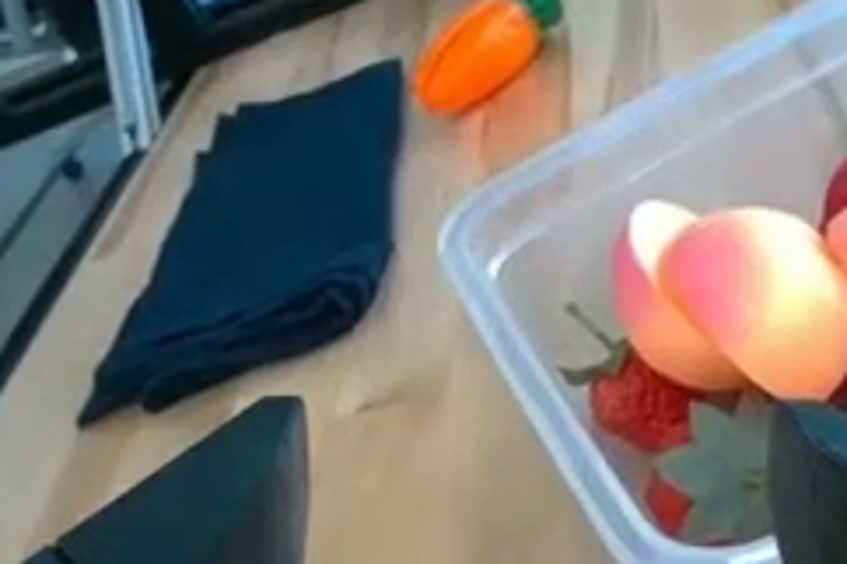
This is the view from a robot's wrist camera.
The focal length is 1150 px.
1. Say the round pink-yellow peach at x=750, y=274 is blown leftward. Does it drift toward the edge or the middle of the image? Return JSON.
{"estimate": "the middle"}
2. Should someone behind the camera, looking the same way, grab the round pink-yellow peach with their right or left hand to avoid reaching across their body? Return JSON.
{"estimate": "right"}
